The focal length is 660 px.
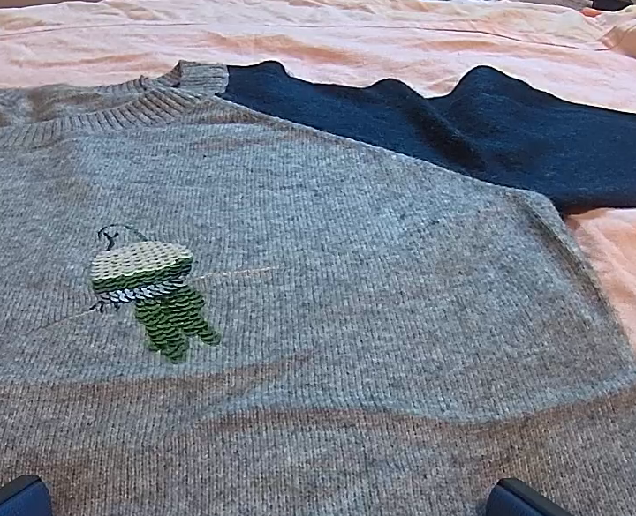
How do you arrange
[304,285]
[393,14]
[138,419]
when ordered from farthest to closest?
[393,14] > [304,285] > [138,419]

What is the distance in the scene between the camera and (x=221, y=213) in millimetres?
238

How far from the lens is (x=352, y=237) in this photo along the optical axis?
22.3 cm

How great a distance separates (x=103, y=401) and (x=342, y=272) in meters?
0.09

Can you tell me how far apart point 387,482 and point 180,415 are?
5.2cm

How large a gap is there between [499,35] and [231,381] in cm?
44.3

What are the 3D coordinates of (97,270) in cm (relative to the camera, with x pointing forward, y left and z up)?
(20.5, 7.1, -0.3)

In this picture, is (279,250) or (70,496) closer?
(70,496)

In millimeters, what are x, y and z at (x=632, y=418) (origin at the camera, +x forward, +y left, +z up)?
(152, -82, -39)

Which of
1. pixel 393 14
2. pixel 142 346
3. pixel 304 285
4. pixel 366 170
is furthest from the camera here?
pixel 393 14

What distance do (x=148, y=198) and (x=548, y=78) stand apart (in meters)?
0.29

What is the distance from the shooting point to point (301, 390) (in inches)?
6.37

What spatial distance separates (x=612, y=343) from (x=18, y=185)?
232 millimetres

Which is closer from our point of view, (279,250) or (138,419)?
(138,419)

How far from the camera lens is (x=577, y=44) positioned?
51.3cm

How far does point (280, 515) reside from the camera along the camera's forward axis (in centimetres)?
13.0

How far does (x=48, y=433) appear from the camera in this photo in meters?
0.14

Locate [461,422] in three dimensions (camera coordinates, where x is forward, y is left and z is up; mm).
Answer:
(156, -36, -40)

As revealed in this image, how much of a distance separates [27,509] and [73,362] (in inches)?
2.36

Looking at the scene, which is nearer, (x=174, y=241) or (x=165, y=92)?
(x=174, y=241)

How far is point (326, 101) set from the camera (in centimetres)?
33.5

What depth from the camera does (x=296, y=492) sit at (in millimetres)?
135

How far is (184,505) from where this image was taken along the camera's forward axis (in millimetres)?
130
